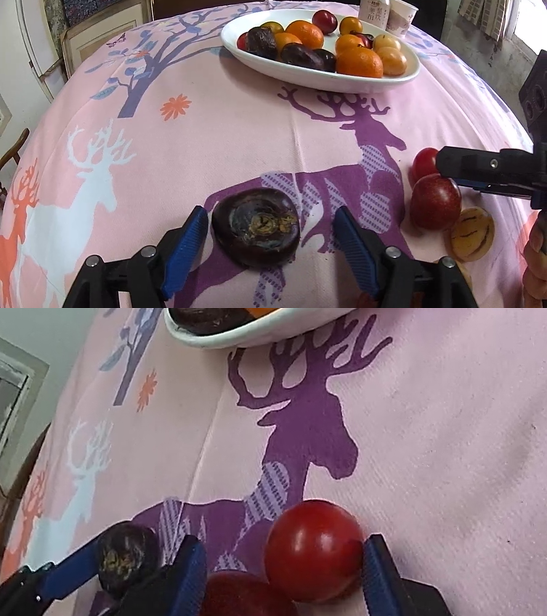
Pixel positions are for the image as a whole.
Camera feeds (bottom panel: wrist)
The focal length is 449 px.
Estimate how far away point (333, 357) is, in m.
0.182
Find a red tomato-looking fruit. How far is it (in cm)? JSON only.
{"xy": [313, 551], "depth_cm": 11.8}
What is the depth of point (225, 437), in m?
0.214
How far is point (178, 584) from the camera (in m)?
0.096
